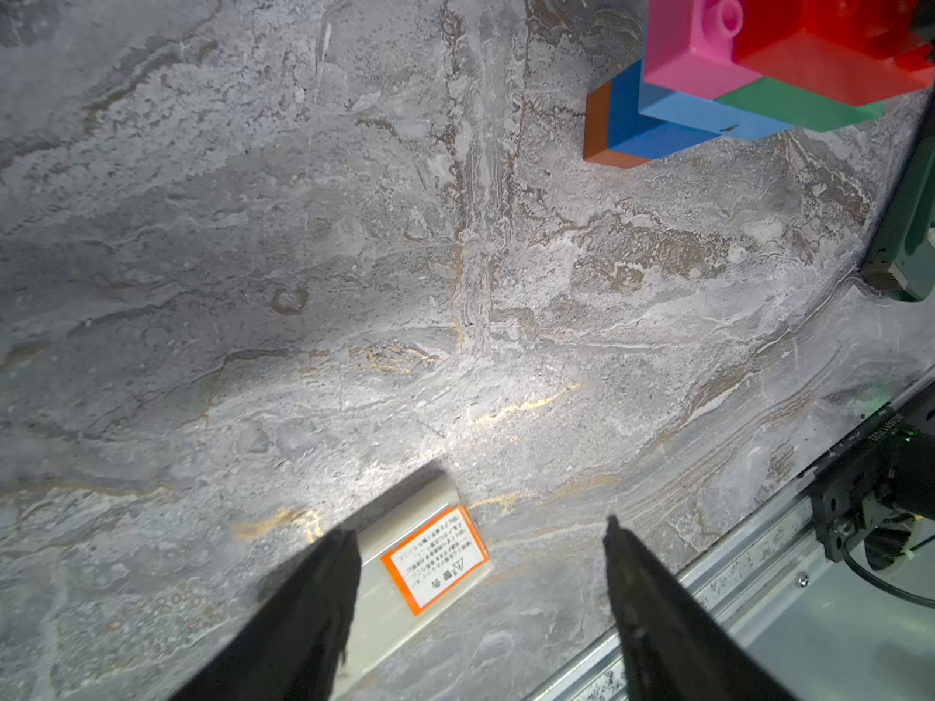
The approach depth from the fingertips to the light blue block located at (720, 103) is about 9 cm.
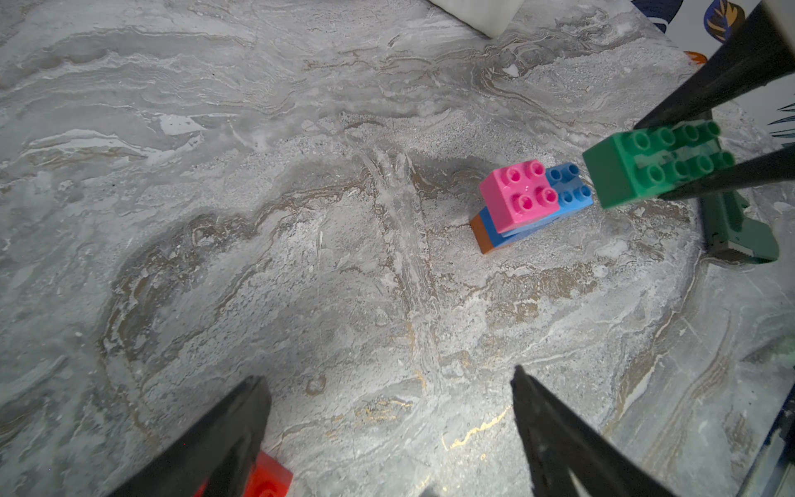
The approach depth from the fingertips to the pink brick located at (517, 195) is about 9 cm.
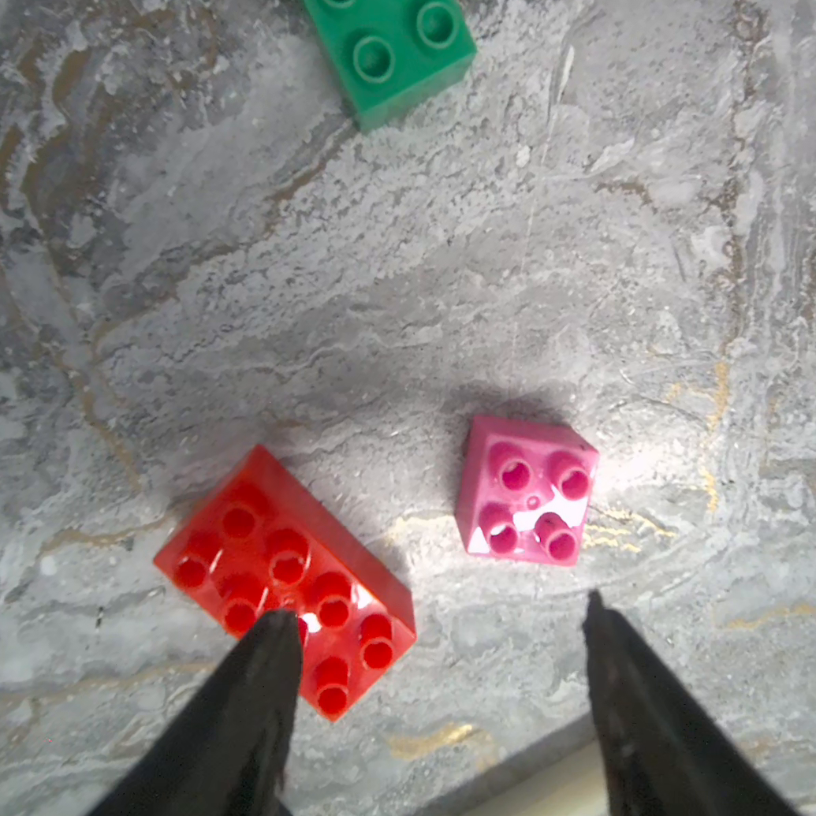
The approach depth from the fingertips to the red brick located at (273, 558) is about 3 cm.
